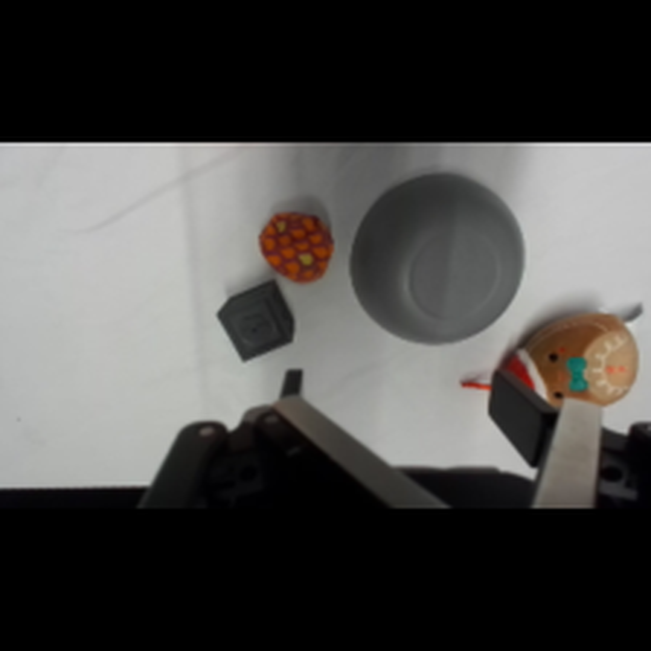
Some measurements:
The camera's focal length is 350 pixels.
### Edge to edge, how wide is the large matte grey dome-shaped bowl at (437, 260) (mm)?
155 millimeters.

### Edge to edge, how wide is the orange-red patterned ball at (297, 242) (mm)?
64 millimeters.

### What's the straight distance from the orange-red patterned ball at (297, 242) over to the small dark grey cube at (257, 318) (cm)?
8.2 centimeters.

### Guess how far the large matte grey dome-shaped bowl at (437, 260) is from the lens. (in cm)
31.3 centimeters.

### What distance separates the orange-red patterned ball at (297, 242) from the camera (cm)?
32.0 centimeters.

